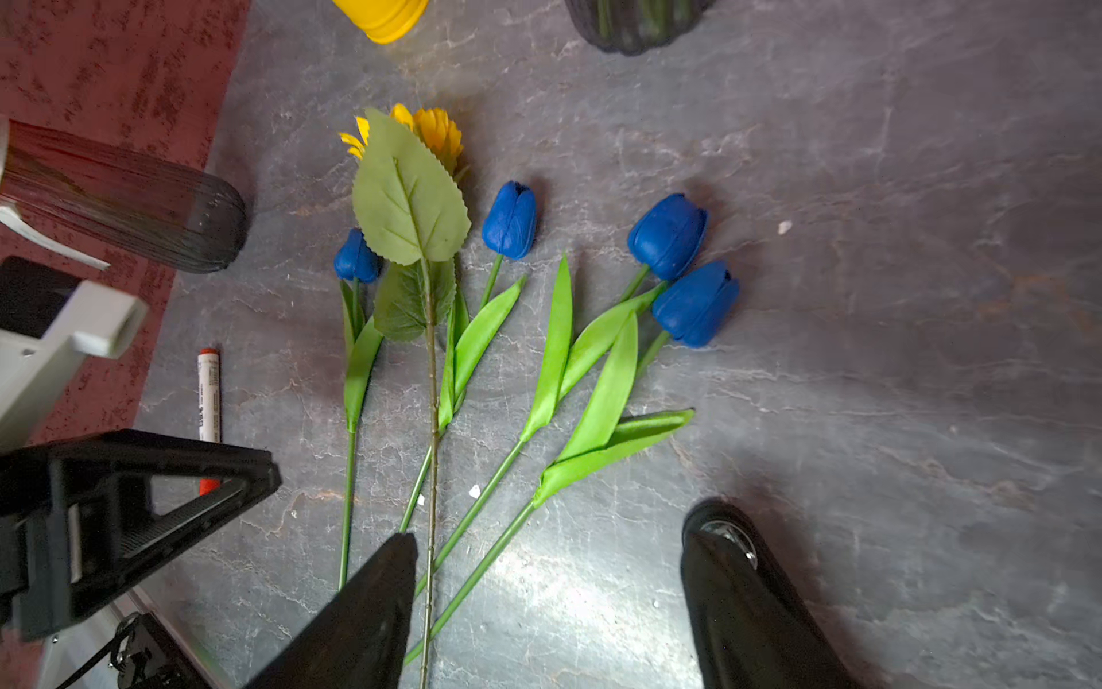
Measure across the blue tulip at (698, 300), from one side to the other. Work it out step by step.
Actual size ≈ 3.0 cm
Opposite edges: (680, 279), (720, 326)
Size in the image = √((720 − 680)² + (326 − 279)²) = 62 px
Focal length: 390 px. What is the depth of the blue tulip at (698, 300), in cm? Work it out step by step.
Distance from the camera = focal length × actual size ÷ size in the image = 390 × 3.0 ÷ 62 = 18.9 cm
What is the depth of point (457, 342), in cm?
27.9
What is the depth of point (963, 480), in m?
0.165
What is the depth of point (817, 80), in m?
0.210
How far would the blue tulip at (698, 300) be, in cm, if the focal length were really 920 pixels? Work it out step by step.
Distance from the camera = focal length × actual size ÷ size in the image = 920 × 3.0 ÷ 62 = 44.5 cm
